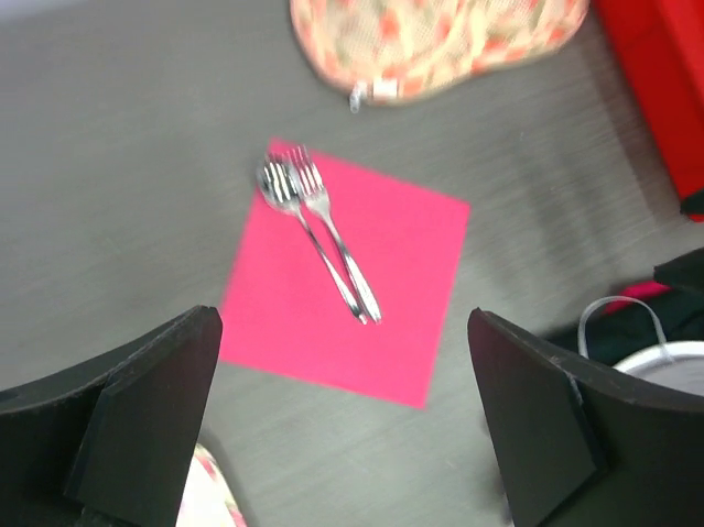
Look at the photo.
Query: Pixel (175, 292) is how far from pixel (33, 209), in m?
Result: 0.134 metres
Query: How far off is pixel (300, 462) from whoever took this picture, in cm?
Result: 37.5 centimetres
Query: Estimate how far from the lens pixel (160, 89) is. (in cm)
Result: 38.4 centimetres
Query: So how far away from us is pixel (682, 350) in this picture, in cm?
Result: 40.9 centimetres
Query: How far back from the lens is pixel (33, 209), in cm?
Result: 35.8 centimetres
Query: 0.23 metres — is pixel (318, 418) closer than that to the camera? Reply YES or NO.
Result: NO
